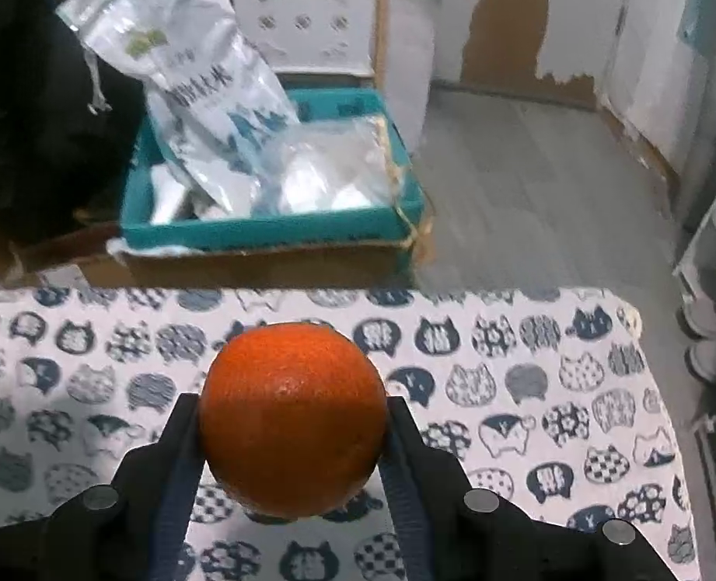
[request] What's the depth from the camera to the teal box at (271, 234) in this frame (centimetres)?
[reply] The teal box at (271, 234) has a depth from the camera of 52.1 cm.
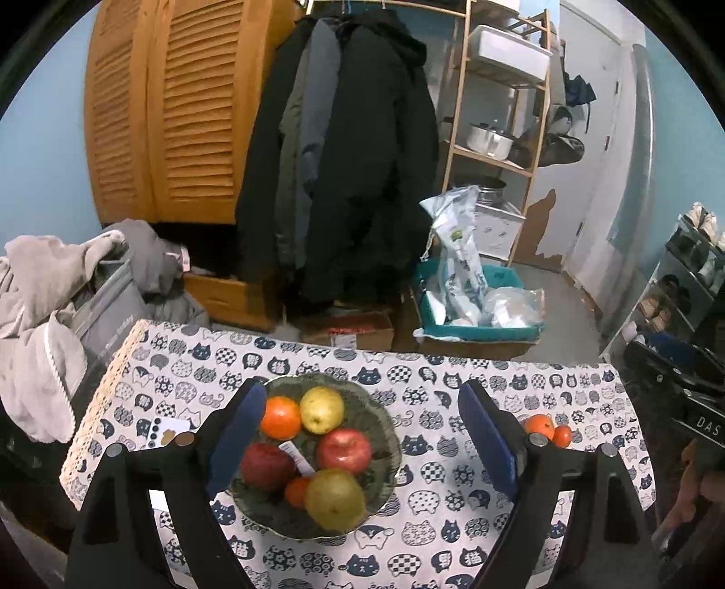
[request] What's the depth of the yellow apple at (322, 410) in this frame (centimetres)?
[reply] The yellow apple at (322, 410) has a depth from the camera of 33.3 cm.
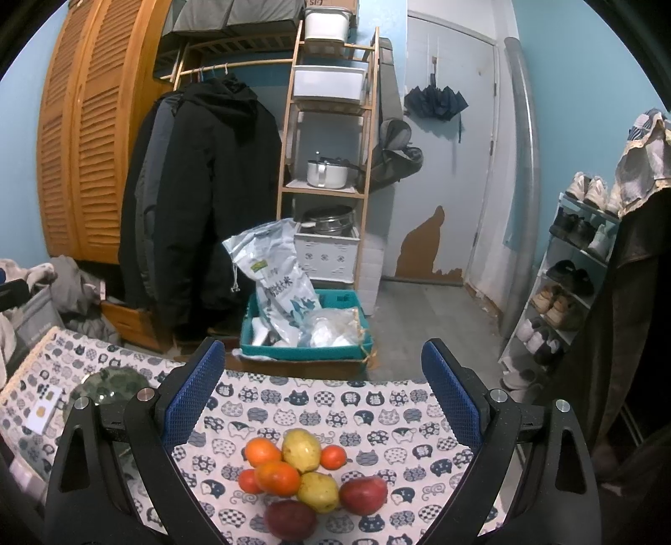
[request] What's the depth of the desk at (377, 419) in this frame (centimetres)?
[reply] The desk at (377, 419) has a depth from the camera of 44.0 cm.
